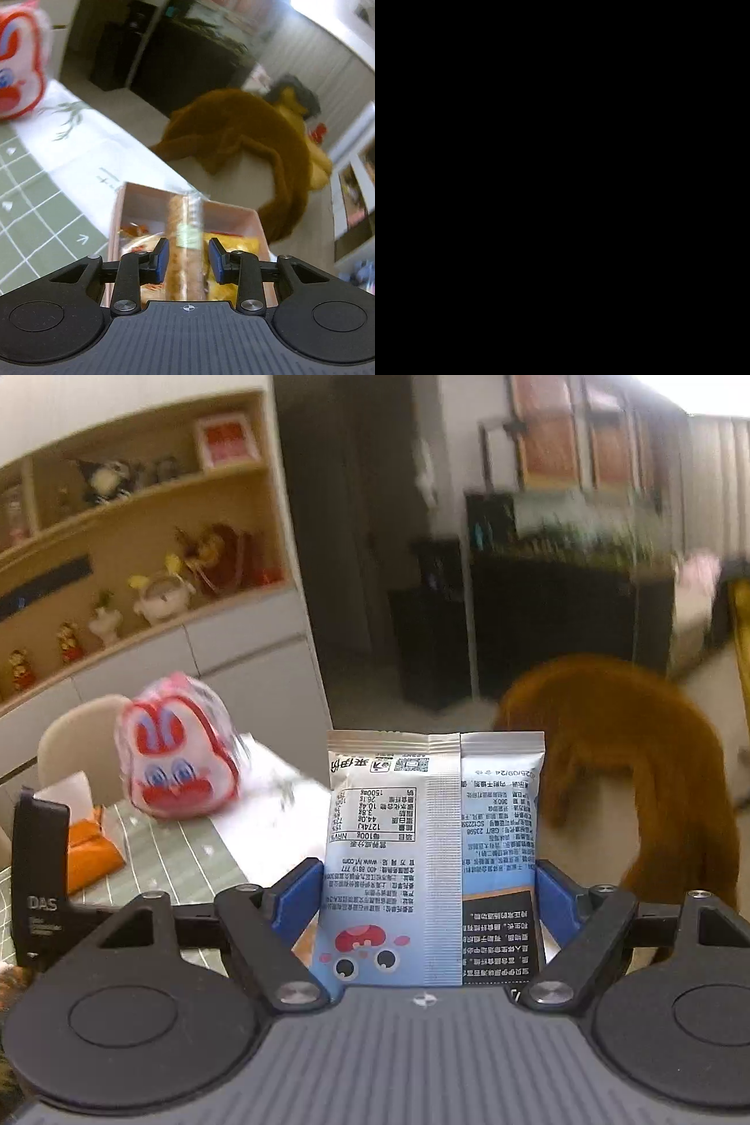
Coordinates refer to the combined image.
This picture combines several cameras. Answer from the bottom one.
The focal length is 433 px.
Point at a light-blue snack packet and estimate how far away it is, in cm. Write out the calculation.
Position in the image: (431, 854)
Opposite edges: (324, 864), (535, 866)
Apparent size = sqrt((535 - 324)^2 + (866 - 864)^2) = 211 px
Actual size: about 6.6 cm
Distance = focal length * actual size / apparent size = 433 * 6.6 / 211 = 13.5 cm
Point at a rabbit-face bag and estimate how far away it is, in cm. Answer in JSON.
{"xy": [180, 762], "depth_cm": 57.1}
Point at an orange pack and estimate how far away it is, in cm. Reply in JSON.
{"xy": [94, 854], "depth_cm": 49.9}
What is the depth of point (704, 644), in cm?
269.5
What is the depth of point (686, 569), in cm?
337.2
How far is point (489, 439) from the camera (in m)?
1.925
